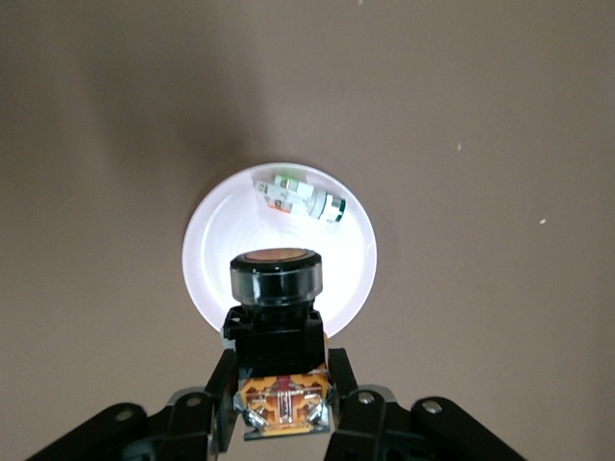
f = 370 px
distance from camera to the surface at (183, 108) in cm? 33 centimetres
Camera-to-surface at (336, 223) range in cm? 36 centimetres
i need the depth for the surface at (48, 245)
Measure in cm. 34 centimetres
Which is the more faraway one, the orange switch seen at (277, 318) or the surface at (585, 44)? the surface at (585, 44)
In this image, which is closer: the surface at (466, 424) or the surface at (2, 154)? the surface at (466, 424)
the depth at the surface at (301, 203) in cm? 33 centimetres
